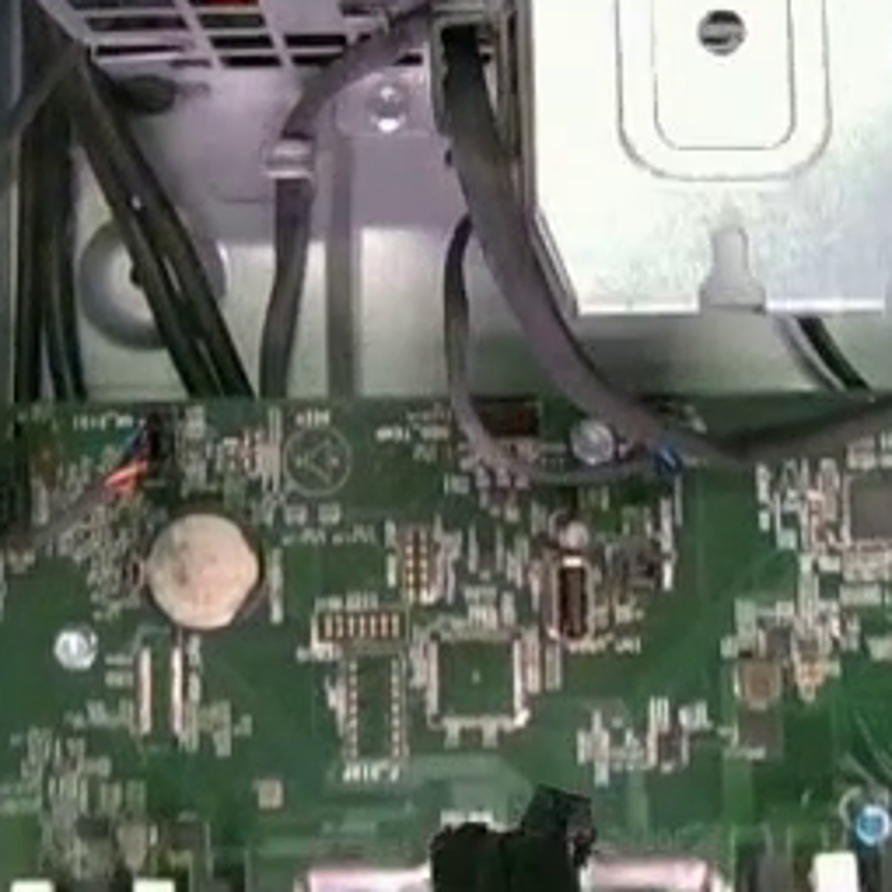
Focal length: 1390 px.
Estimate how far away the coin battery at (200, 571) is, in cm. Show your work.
Physical span ≈ 1.9 cm
Edge pixels: (162, 610), (239, 533)
Apparent span = √((239 - 162)² + (610 - 533)²) = 109 px
Distance from the camera = focal length · physical span / apparent span = 1390 · 1.9 / 109 = 24.2 cm
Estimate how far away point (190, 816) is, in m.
0.250
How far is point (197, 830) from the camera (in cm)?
24.9
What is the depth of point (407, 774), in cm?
25.1
